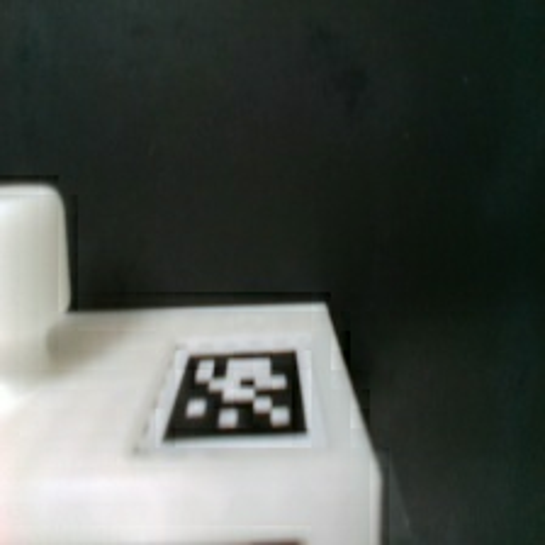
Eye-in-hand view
Prompt: Range to pixel (198, 93)?
Response: 90 mm, roughly.

Prompt: What's the camera's distance to pixel (105, 307)?
Response: Around 97 mm.

Prompt: distance camera pixel (385, 429)
Response: The depth is 102 mm.

Prompt: depth of pixel (439, 405)
Response: It's about 102 mm away.

Prompt: What's the straight distance from pixel (385, 429) over to pixel (290, 237)?
Response: The distance is about 39 mm.

Prompt: Tell me the distance from the viewpoint to pixel (465, 188).
Response: Pixel (465, 188) sits about 93 mm away.

